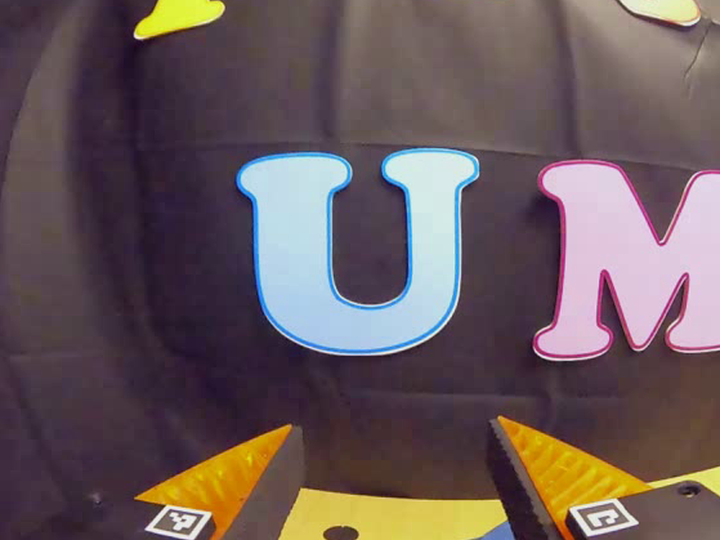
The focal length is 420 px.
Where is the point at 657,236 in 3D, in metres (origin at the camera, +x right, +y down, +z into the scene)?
(0.404, -0.053, 0.454)

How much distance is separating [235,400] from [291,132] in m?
0.50

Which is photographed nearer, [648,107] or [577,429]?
[648,107]

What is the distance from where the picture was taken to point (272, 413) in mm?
636

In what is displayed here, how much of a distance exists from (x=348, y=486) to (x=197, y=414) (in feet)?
1.00

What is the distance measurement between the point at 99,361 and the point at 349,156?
58.7 cm

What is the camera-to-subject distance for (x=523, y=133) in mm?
511

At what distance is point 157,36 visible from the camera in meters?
0.57

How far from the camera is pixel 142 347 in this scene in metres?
0.66

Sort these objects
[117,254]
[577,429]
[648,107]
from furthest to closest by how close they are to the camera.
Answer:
[117,254] → [577,429] → [648,107]

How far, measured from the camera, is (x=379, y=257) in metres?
0.57

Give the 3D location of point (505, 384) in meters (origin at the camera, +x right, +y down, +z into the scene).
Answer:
(0.206, 0.187, 0.543)

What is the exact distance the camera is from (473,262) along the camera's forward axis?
53.9cm

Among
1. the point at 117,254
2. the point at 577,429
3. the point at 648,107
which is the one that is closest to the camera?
the point at 648,107

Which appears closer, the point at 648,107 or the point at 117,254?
the point at 648,107

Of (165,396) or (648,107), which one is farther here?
(165,396)

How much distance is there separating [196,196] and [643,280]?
0.67m

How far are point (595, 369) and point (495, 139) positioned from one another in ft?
1.31

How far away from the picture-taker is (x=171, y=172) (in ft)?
1.97

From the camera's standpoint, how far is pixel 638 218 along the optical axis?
46.2 centimetres

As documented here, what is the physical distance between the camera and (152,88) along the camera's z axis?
58.3 cm

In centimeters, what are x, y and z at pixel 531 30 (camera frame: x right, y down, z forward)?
(25.2, -41.9, 48.9)

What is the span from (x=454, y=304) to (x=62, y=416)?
0.71 m
